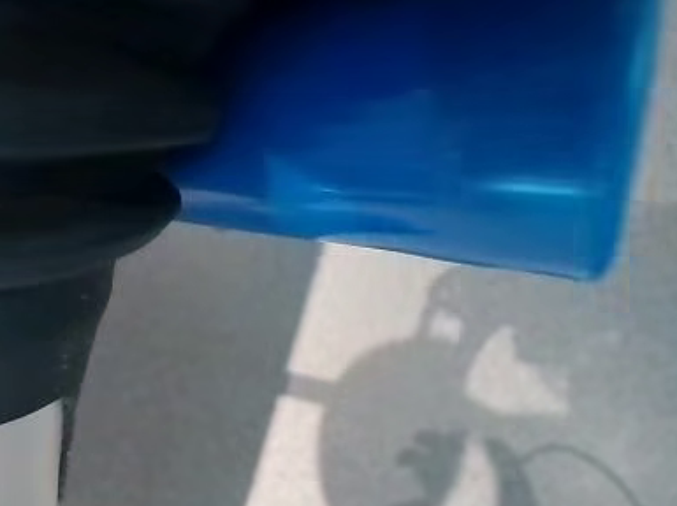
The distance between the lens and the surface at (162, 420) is 19 in.
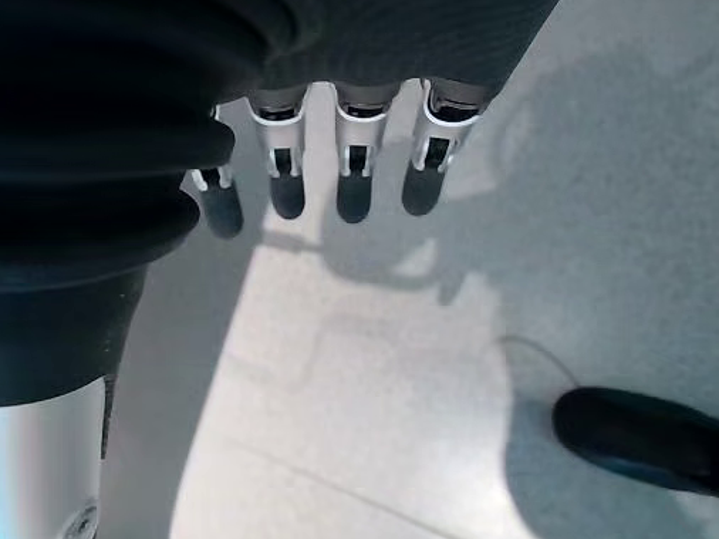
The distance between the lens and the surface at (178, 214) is 3 in.
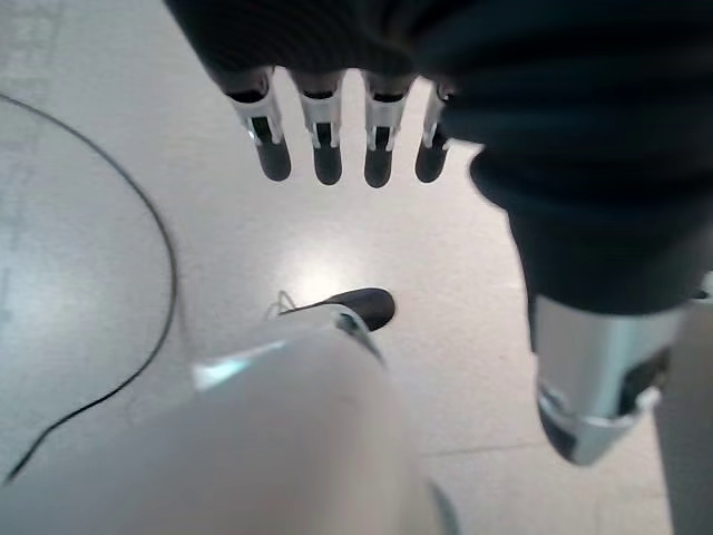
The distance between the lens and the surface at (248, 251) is 20 in.
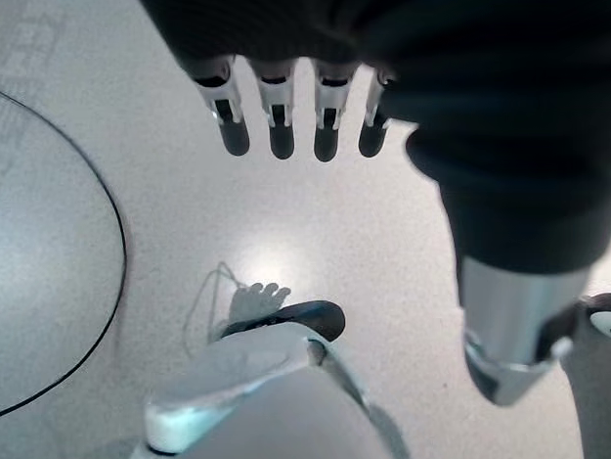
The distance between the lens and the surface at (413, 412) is 17 in.
